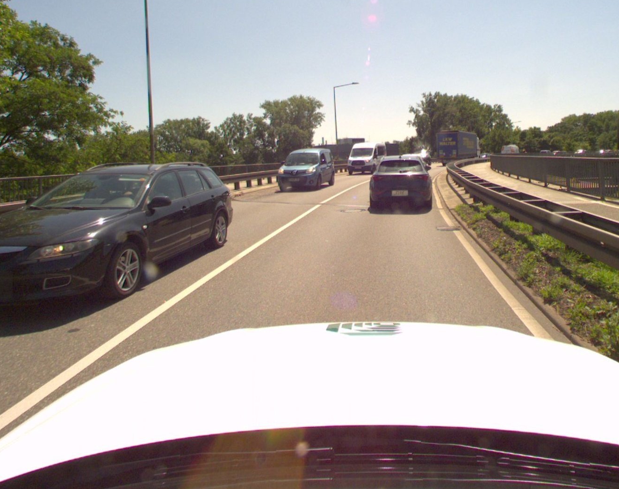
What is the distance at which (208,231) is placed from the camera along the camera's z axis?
351 inches

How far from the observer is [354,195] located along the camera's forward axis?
16.6 m

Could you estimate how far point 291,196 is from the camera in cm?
1687

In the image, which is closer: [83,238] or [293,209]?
[83,238]

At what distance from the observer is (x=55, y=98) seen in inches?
616

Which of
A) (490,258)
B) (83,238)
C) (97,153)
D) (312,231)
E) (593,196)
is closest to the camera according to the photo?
(83,238)

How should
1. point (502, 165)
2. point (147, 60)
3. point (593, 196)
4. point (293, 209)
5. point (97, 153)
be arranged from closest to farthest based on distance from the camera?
point (593, 196), point (293, 209), point (147, 60), point (97, 153), point (502, 165)

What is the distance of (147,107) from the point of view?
18.3 metres

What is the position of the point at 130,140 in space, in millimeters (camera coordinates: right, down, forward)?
(-7033, -4125, 18380)

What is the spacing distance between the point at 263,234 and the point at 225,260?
7.08 feet

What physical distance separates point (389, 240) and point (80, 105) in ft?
48.1

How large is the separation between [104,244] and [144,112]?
1467 cm

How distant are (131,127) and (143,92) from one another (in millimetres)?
1682

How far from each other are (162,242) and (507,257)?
4434 millimetres

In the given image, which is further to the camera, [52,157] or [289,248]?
[52,157]

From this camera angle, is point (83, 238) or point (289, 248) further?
point (289, 248)

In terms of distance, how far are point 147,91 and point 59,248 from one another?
595 inches

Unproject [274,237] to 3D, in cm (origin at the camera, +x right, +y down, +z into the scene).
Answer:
(-62, -16, 879)

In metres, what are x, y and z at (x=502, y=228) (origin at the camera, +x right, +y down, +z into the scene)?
(3.22, -0.24, 7.32)

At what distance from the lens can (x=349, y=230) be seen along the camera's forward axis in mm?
9199

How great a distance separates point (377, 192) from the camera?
1152 cm

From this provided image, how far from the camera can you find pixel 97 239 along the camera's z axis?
17.4ft

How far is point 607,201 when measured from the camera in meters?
9.62
